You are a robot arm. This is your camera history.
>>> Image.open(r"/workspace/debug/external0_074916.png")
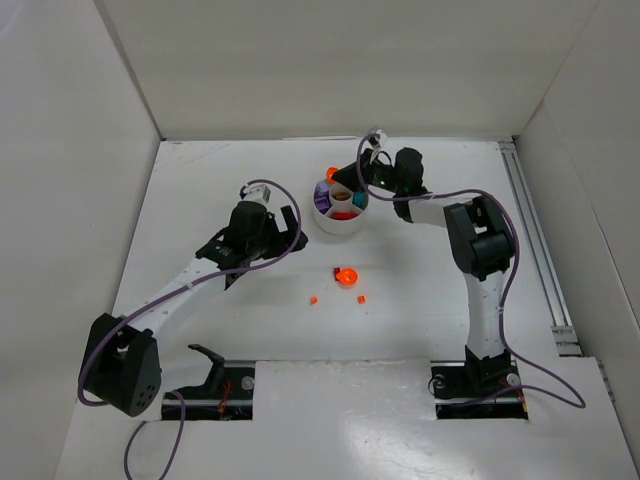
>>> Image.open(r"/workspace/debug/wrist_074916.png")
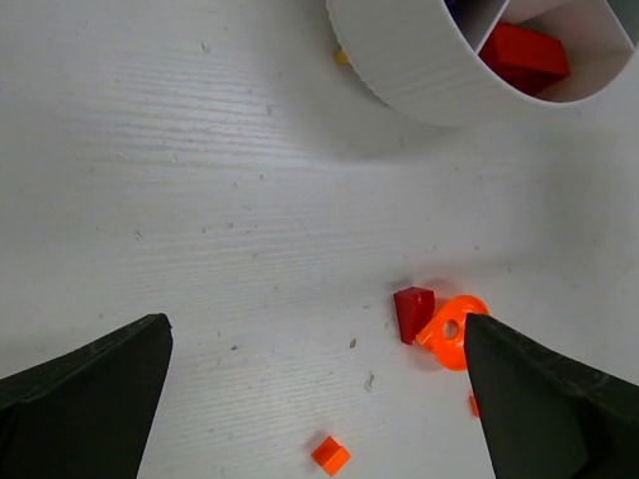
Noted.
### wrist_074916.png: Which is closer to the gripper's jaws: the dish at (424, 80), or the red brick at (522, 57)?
dish

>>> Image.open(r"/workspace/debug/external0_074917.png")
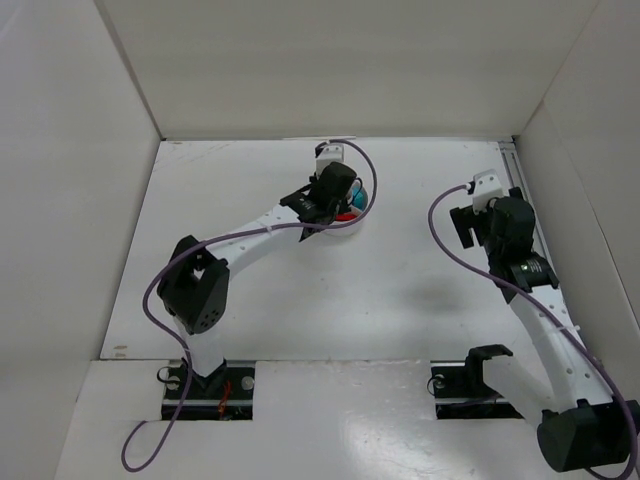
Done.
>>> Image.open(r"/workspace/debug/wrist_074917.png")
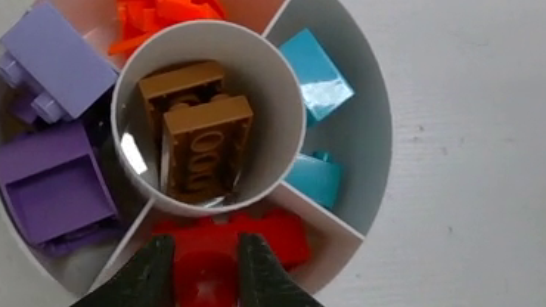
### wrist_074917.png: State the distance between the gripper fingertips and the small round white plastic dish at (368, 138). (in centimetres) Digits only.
10.5

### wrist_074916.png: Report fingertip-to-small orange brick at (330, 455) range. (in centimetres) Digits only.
15.4

